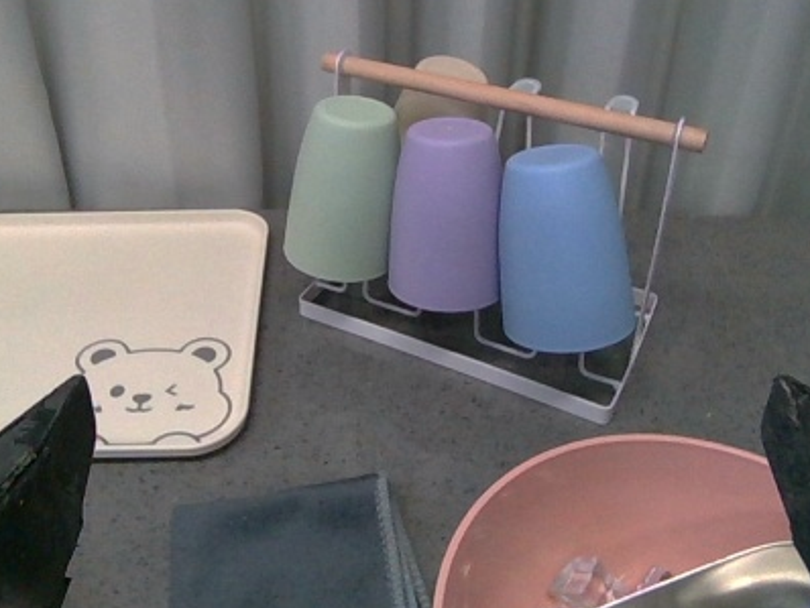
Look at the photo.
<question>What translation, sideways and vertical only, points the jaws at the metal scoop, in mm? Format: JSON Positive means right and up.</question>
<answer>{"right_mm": 141, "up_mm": -221}</answer>
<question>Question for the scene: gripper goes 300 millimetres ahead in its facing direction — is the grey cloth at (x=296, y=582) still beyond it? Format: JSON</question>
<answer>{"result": false}</answer>
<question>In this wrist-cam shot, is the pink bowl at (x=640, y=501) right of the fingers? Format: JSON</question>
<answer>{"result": true}</answer>
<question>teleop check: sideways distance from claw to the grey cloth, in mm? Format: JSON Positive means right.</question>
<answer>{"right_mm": -33}</answer>
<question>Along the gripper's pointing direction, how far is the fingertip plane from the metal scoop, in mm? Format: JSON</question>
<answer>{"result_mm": 120}</answer>
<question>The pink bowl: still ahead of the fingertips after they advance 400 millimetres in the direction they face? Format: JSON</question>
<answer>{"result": false}</answer>
